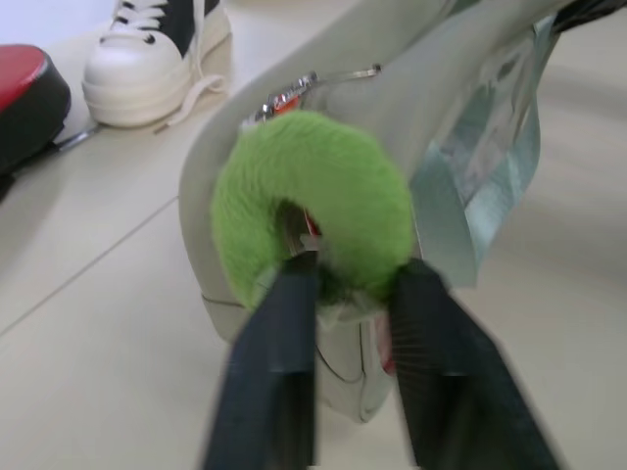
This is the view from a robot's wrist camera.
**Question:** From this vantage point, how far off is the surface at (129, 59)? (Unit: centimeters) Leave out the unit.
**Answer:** 35.0

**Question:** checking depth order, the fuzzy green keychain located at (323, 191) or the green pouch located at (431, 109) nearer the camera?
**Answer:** fuzzy green keychain

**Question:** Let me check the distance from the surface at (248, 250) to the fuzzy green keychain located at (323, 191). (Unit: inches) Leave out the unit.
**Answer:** 1.0

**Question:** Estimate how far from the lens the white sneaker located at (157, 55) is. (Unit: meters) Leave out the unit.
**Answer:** 0.361

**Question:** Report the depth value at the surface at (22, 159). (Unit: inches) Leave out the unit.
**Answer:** 12.2

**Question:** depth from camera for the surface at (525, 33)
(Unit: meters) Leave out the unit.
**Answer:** 0.174

